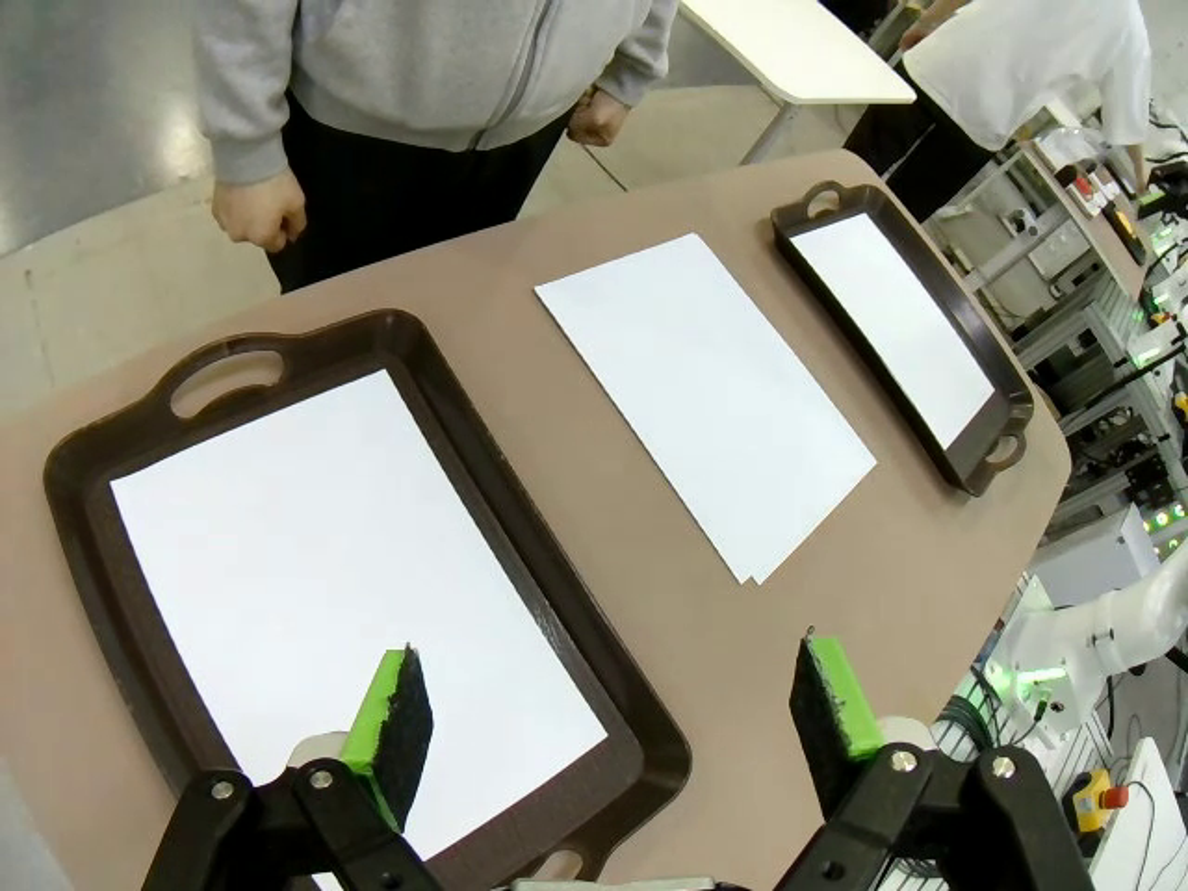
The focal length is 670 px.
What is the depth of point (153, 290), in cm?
129.9
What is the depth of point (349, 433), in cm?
43.2
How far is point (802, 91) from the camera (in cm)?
97.0
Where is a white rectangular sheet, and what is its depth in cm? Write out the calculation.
Pixel: (724, 407)
Edge pixels: (622, 258), (812, 528)
Apparent size = √((812 − 622)² + (528 − 258)²) = 330 px
Actual size ≈ 30.0 cm
Distance = focal length × actual size / apparent size = 670 × 30.0 / 330 = 60.9 cm
